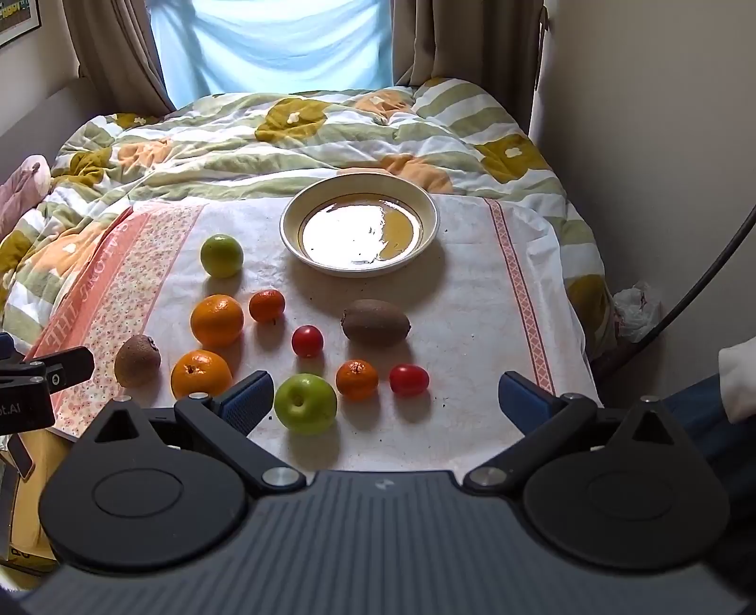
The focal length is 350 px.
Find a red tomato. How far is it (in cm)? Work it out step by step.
Location: (409, 380)
Edge pixels: (389, 381), (429, 381)
Size in the image = 429 - 389 = 40 px
Real size ~ 3.6 cm
Depth = focal length * real size / size in the image = 350 * 3.6 / 40 = 31.5 cm
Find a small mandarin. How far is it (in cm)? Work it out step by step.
Location: (357, 379)
Edge pixels: (335, 380), (378, 380)
Size in the image = 378 - 335 = 43 px
Real size ~ 3.8 cm
Depth = focal length * real size / size in the image = 350 * 3.8 / 43 = 30.9 cm
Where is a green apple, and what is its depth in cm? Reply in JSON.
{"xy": [306, 403], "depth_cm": 26.7}
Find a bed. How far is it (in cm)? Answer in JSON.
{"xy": [284, 133], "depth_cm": 100.7}
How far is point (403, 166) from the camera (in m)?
0.89
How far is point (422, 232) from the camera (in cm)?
44.3
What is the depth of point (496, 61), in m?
1.16
